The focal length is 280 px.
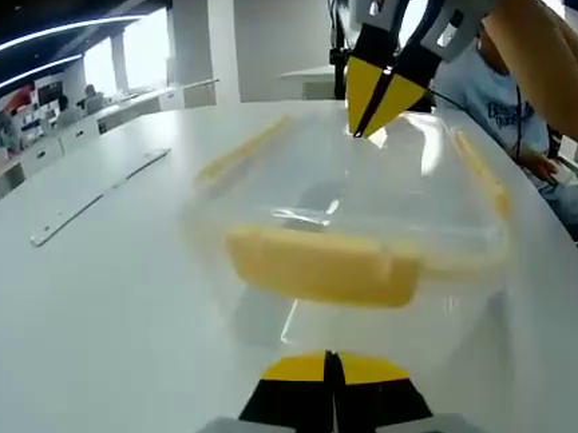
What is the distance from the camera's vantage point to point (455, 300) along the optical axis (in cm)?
14.4

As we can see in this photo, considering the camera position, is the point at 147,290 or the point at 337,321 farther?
the point at 147,290

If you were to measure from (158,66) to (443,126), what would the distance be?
219.70 inches

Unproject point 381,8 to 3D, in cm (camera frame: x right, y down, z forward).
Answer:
(4.7, -11.7, 12.0)

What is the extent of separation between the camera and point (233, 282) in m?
0.183

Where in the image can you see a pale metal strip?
[98, 197]

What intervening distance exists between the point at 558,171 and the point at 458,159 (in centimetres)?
53.2

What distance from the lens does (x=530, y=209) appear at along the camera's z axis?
210mm

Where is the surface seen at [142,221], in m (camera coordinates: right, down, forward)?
(-0.155, 0.005, 0.269)

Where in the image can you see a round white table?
(70,341)

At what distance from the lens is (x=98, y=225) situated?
0.903ft

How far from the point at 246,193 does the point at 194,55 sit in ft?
14.736

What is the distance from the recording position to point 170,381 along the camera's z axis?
0.122m

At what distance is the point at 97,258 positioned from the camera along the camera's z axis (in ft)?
0.725

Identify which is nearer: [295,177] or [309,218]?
[309,218]

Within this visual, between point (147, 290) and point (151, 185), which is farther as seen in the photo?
point (151, 185)

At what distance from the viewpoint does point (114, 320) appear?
0.523 feet

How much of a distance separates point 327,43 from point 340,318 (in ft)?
15.588

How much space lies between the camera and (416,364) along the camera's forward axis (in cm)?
11.6
